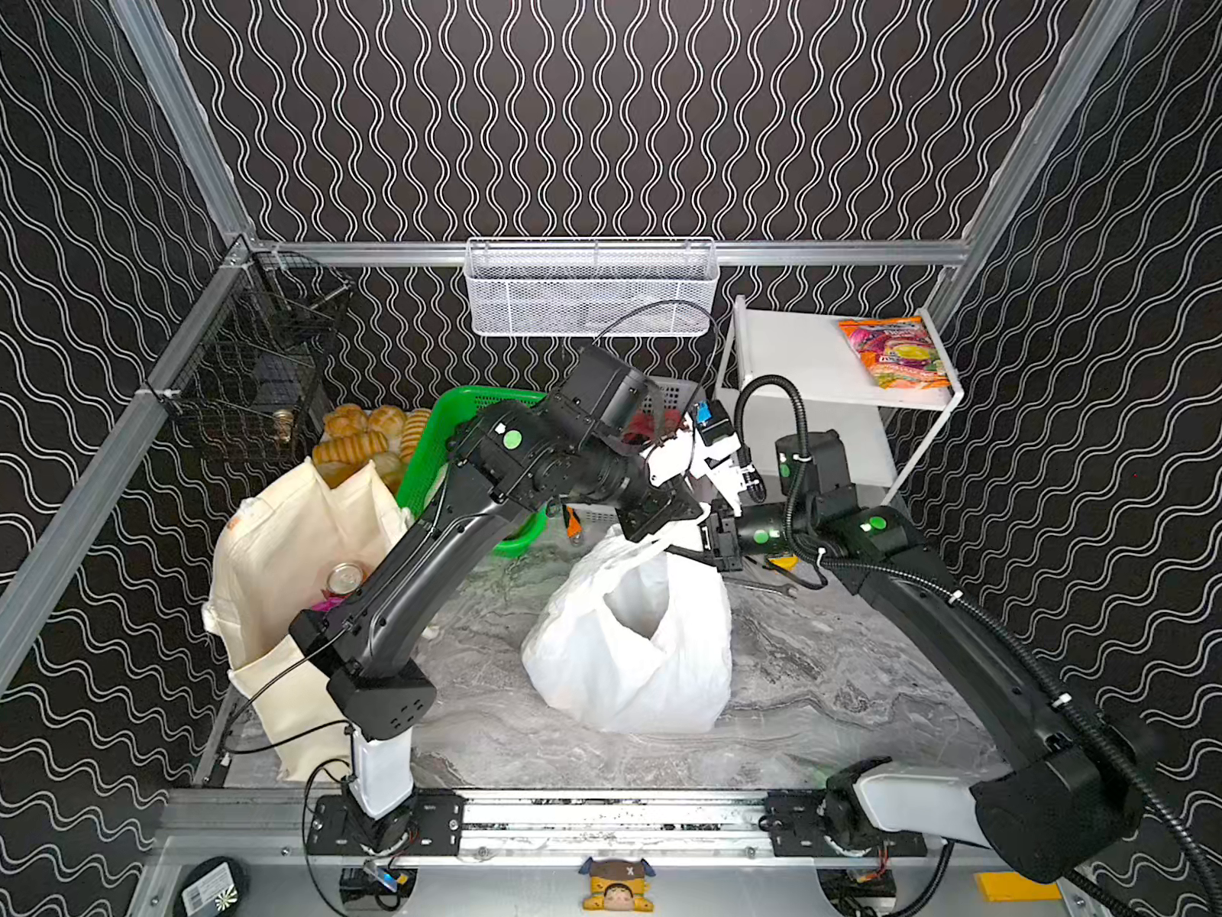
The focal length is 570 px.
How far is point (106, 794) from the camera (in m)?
0.67
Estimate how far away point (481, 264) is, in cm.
93.7
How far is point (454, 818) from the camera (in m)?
0.76
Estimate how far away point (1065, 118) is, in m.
0.77
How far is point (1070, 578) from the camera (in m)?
0.75
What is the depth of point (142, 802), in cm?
73.0
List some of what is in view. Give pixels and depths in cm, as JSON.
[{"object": "orange candy bag", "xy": [900, 353], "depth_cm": 81.2}]
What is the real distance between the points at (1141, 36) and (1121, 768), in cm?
85.0
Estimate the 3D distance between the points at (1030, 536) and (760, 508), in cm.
47.6
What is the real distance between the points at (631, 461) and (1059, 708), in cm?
37.5
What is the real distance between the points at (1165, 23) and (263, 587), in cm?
129.4
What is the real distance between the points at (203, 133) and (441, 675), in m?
0.86
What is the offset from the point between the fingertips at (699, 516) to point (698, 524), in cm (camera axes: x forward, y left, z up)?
1.8, -0.2, -1.0
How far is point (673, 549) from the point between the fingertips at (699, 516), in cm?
7.1
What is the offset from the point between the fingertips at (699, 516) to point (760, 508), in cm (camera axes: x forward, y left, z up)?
1.6, -7.1, 0.8
